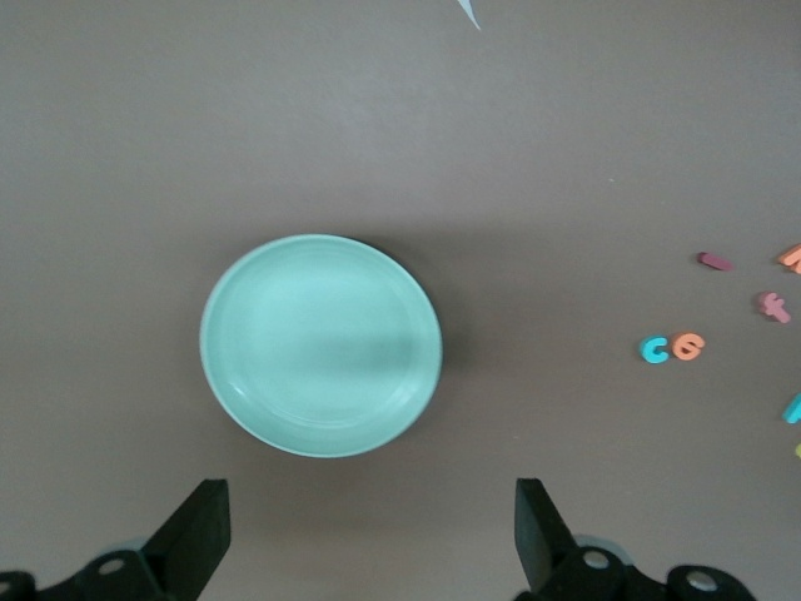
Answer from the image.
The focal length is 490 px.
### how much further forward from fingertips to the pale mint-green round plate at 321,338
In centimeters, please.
About 25.9cm, forward only.

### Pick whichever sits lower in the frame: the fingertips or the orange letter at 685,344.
The fingertips are lower in the frame.

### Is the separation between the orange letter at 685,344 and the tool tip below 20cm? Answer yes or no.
no

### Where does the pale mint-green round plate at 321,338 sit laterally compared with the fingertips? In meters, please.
0.063m to the left to line up with the pale mint-green round plate at 321,338.

